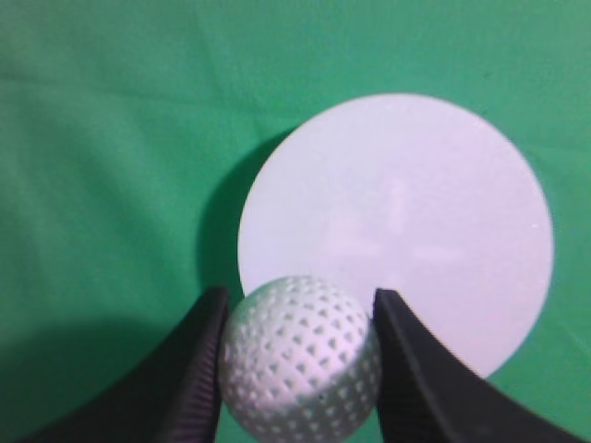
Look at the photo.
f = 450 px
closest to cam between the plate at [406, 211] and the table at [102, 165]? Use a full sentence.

When the plate at [406, 211] and the table at [102, 165] are compared by distance to the camera, the closer is the plate.

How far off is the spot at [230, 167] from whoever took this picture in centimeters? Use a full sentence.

The spot at [230, 167] has a depth from the camera of 19.4 centimetres.

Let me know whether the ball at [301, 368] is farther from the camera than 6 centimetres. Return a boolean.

true

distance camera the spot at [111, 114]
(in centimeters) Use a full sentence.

The distance between the lens and the spot at [111, 114] is 20.3 centimetres.

